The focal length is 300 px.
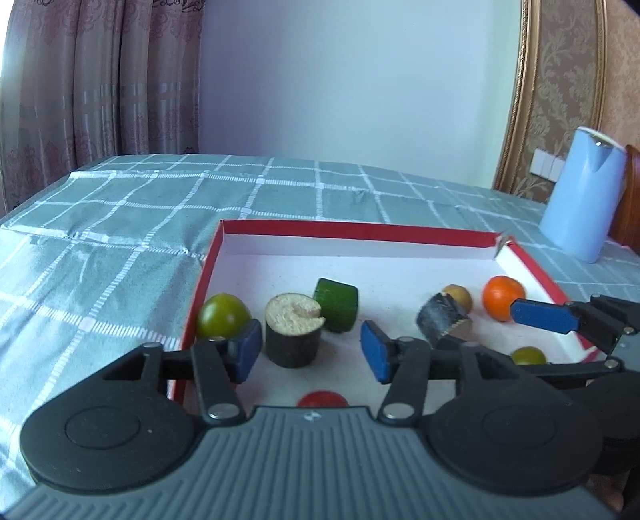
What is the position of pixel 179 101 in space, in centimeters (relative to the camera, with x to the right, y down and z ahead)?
(-54.8, -62.8, 102.7)

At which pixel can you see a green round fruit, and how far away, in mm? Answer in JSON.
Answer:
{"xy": [222, 316], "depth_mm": 162}

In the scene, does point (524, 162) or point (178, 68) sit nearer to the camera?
point (524, 162)

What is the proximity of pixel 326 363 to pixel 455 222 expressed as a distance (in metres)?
0.33

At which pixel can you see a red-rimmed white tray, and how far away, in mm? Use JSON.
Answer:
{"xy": [352, 234], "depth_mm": 279}

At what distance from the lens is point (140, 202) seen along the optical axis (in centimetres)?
34.6

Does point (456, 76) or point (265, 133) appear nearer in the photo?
point (456, 76)

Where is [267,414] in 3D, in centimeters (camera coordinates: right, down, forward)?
(-1.0, 3.6, 6.0)

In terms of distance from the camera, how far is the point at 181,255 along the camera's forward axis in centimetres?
25.8

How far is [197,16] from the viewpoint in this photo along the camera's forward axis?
87.1 centimetres

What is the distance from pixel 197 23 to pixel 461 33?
1.03 m

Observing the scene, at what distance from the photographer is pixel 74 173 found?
0.41 metres

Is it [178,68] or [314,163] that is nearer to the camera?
[314,163]

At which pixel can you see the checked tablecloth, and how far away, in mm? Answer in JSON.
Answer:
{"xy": [120, 224], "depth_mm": 294}

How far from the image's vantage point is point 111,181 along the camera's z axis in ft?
1.33

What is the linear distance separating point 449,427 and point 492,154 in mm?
1143

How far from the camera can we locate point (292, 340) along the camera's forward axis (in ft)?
0.51

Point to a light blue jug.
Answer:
(582,206)

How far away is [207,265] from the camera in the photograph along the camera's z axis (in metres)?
0.20

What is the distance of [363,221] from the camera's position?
370mm

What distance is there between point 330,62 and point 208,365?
3.664ft
